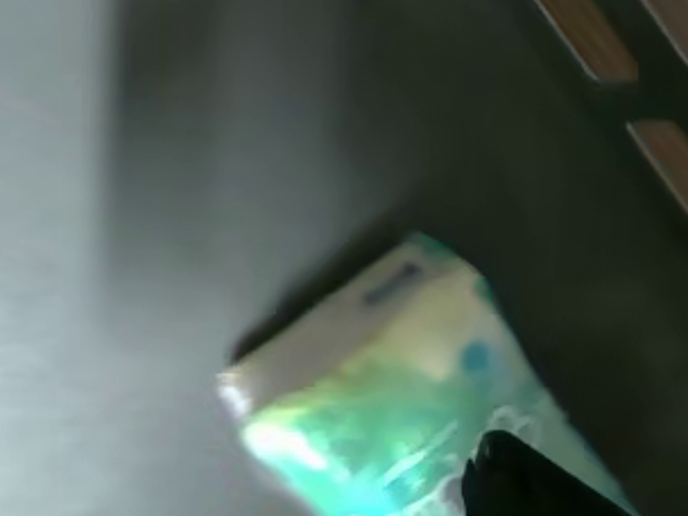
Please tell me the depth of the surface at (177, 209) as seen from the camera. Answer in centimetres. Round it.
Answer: 15
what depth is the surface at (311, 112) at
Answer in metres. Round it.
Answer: 0.15
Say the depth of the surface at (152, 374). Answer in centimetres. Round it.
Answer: 16
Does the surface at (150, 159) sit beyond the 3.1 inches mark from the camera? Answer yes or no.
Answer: Yes
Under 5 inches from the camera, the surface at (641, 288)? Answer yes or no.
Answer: No
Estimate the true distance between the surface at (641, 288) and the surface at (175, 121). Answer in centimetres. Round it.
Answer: 11
